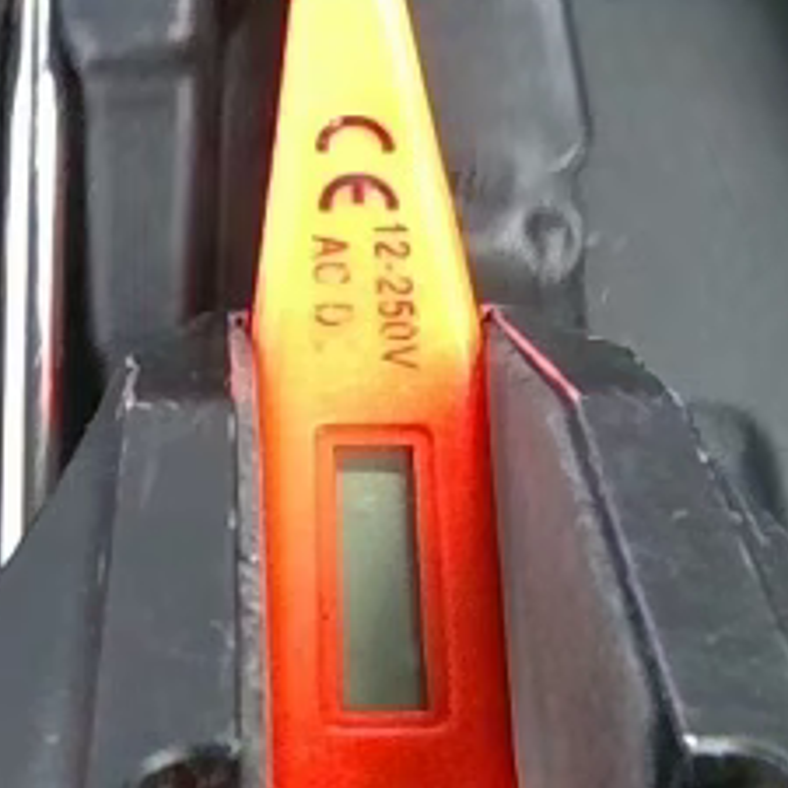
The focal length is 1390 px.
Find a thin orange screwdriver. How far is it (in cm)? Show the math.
Position in the image: (365, 464)
Edges: (261, 391), (482, 388)
Size in the image = sqrt((482 - 261)^2 + (391 - 388)^2) = 221 px
True size: about 1.5 cm
Distance from the camera = focal length * true size / size in the image = 1390 * 1.5 / 221 = 9.4 cm
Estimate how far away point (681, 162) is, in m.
0.131
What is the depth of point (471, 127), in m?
0.114
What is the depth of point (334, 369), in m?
0.094
